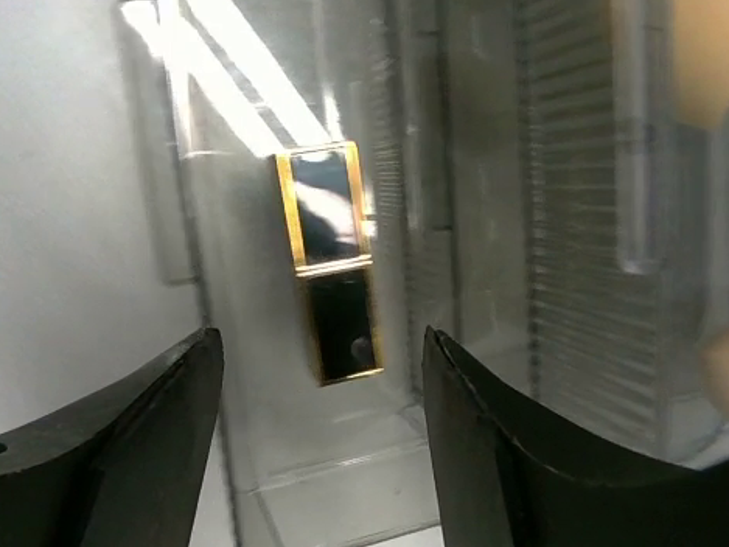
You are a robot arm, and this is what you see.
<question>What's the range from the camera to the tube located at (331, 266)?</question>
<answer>0.187 metres</answer>
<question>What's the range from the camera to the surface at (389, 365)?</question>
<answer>0.283 metres</answer>
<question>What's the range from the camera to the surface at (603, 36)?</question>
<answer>0.129 metres</answer>
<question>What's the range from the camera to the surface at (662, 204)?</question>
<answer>0.122 metres</answer>
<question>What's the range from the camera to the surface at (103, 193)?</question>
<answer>0.236 metres</answer>
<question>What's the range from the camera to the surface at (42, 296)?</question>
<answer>0.234 metres</answer>
